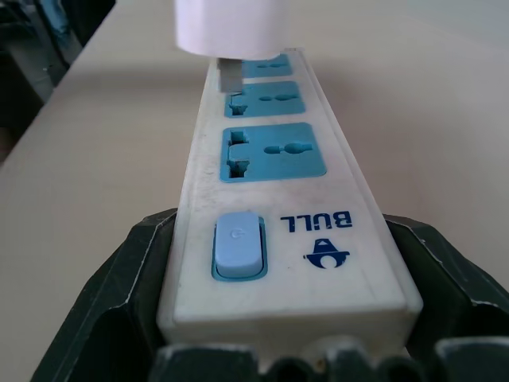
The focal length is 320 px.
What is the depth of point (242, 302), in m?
0.06
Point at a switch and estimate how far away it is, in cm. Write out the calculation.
Location: (237, 252)
Opposite edges: (215, 247), (261, 243)
Span in pixels = √((261 - 215)² + (247 - 243)²) = 46 px
True span ≈ 1.0 cm
Depth = focal length × true span / span in pixels = 320 × 1.0 / 46 = 7.0 cm
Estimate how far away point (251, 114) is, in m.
0.12
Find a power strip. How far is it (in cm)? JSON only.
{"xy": [306, 274], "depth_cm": 6.8}
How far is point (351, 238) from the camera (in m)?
0.07
